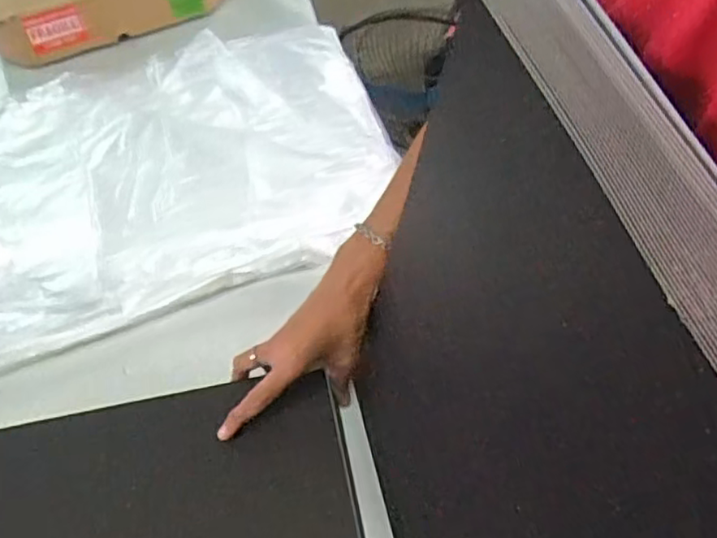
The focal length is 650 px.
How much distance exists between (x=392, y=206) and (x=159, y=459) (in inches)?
11.34

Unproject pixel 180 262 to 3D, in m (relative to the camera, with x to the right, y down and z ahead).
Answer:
(-0.176, -0.006, 0.637)

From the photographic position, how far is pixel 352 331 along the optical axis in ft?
1.700

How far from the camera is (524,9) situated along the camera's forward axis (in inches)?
13.04

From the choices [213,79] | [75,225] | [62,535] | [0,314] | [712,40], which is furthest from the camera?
[213,79]

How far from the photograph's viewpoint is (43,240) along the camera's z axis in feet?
2.238

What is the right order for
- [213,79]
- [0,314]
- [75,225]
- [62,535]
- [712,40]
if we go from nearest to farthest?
[712,40] < [62,535] < [0,314] < [75,225] < [213,79]

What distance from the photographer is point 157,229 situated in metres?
0.686

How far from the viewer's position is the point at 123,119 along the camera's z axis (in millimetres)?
770

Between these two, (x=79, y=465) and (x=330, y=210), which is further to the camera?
(x=330, y=210)

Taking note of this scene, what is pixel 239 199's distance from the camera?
68.7 cm

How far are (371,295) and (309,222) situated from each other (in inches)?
7.10

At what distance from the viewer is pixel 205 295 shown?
0.640m

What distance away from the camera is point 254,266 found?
0.646 meters

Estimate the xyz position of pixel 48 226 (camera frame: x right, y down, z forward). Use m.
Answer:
(-0.337, -0.046, 0.694)

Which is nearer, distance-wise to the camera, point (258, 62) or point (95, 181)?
point (95, 181)

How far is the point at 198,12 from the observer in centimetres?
89.6

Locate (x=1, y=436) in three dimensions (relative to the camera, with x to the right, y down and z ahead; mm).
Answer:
(-299, 140, 537)

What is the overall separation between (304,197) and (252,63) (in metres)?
0.265

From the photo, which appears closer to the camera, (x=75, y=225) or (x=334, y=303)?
(x=334, y=303)

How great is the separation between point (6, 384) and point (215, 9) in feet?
1.923

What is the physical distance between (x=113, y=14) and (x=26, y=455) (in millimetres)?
641

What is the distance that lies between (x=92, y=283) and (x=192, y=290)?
0.348ft
